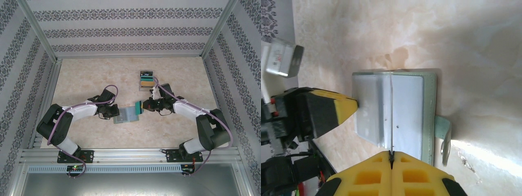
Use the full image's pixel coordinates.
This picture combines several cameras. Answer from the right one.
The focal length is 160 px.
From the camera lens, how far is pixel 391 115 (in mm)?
197

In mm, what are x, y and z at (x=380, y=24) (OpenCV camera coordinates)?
(-15, -96, 202)

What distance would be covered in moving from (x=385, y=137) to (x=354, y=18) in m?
0.18

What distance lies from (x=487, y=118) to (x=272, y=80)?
0.24 metres

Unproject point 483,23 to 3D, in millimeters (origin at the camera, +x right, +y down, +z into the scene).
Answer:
(67, -56, 115)

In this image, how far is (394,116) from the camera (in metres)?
0.19

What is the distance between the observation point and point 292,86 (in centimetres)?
62.9

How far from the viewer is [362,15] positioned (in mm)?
228

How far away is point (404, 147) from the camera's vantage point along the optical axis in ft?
0.61

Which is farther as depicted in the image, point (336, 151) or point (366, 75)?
point (336, 151)

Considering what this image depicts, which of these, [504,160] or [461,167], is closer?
[504,160]

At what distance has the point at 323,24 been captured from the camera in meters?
0.34

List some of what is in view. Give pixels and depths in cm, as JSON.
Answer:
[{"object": "green strap", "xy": [444, 134], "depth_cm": 15.1}]

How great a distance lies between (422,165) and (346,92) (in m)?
0.25

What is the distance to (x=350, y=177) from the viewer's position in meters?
0.07

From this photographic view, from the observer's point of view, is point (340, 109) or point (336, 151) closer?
point (340, 109)

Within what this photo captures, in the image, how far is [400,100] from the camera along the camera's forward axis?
18.3 cm

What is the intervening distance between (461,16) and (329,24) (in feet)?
0.90
